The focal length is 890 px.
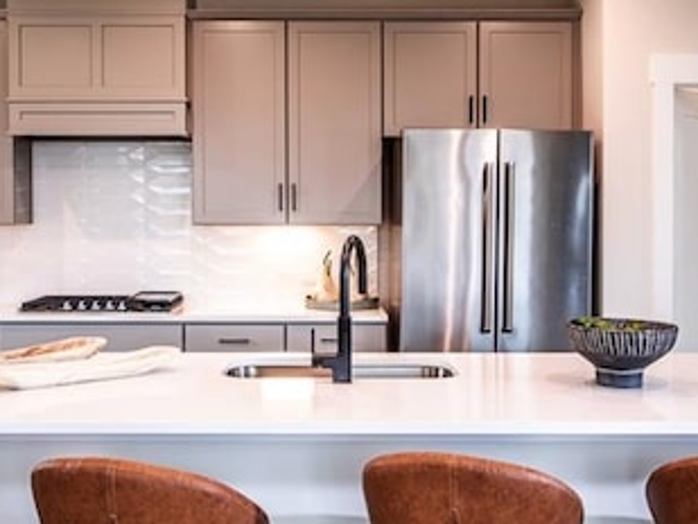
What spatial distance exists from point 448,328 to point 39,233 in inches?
87.6

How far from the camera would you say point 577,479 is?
2.39 meters

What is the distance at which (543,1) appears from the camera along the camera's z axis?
4.66 m

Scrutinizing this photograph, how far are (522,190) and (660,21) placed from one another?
3.44 ft

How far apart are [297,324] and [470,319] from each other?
31.3 inches

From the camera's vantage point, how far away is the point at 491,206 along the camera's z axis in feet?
13.0

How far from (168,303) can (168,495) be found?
250 cm

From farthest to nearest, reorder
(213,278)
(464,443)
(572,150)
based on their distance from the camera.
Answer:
1. (213,278)
2. (572,150)
3. (464,443)

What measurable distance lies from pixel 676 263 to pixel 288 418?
2.81m

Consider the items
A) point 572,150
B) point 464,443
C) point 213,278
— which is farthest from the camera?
point 213,278

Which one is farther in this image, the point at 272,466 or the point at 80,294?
the point at 80,294

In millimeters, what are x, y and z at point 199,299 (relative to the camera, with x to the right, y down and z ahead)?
(-794, 196, 4726)

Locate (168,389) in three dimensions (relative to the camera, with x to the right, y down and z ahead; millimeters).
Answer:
(-487, 342, 2400)

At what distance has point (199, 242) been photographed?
4.72 meters

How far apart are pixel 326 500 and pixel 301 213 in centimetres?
224

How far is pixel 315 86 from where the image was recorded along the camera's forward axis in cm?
438

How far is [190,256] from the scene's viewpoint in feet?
15.5

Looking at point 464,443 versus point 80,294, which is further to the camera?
point 80,294

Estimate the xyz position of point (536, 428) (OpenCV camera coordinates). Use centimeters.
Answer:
(42, 38, 206)

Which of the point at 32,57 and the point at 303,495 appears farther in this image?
the point at 32,57

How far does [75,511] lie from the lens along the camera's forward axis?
6.08 feet

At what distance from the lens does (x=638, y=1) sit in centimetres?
412

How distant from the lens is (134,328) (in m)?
4.12
